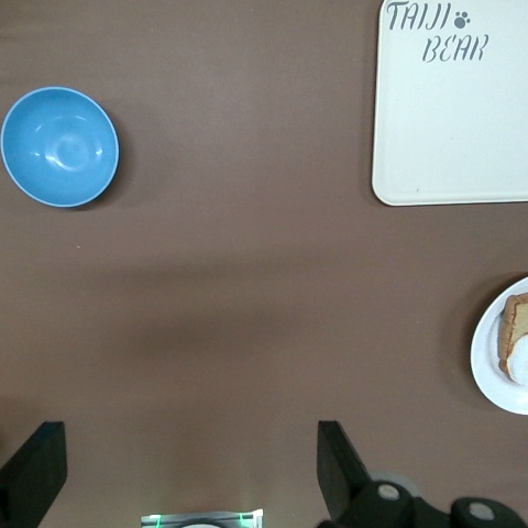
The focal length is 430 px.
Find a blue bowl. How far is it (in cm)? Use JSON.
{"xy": [59, 146], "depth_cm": 52.3}
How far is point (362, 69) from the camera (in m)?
0.528
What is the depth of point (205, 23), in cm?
50.8
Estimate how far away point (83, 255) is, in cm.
56.7
